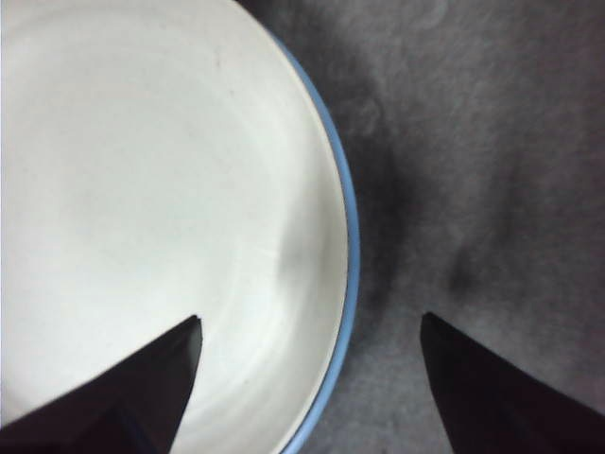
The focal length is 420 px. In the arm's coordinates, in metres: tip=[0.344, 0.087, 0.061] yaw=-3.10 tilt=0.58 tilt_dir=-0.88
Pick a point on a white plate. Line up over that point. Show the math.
White plate: at (177, 188)
Where the gripper would land: (327, 322)
Gap right in the picture ≈ -0.068 m
Gap up in the picture ≈ 0.047 m
Picture right, in the arm's axes = (cos(yaw), sin(yaw)) = (cos(-3.10), sin(-3.10)) = (-0.999, -0.042)
Picture up, in the arm's axes = (-sin(yaw), cos(yaw)) = (0.042, -0.999)
Move = gap right × picture right + gap up × picture up = -0.068 × (-0.999, -0.042) + 0.047 × (0.042, -0.999) = (0.070, -0.044) m
Goal = tip + move = (0.344, 0.087) + (0.070, -0.044) = (0.414, 0.043) m
Distance to move = √(0.070² + (-0.044)²) = 0.083 m
Lined up already (within 0.02 m)? 0.083 ≥ 0.02, so no
